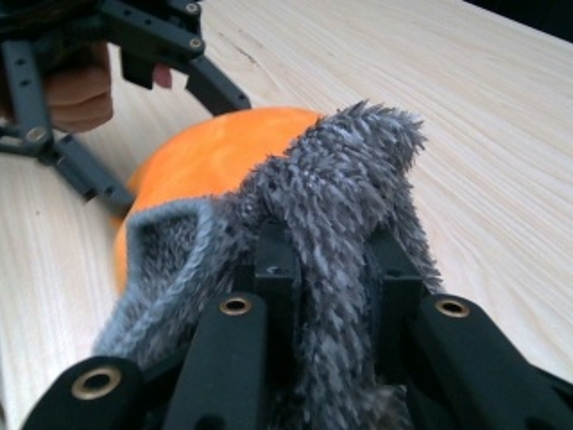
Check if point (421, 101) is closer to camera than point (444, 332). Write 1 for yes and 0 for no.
0
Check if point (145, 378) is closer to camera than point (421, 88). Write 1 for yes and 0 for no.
1
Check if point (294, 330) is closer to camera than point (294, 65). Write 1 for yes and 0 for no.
1
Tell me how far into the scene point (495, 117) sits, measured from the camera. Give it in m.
About 0.346 m
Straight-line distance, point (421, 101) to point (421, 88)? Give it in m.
About 0.023 m
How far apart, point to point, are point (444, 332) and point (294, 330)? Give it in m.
About 0.026 m
